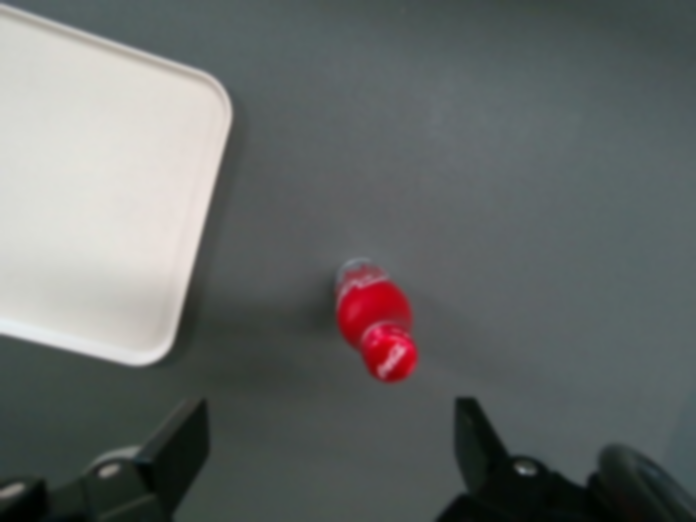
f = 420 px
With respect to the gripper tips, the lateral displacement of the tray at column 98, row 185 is 20.9 cm left.
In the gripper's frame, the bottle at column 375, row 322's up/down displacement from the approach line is 1.1 cm up.
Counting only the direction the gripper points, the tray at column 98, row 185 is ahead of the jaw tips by 21.2 cm.
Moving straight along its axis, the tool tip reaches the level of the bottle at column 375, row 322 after 7.5 cm.
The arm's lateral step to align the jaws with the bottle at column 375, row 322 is 2.2 cm right.
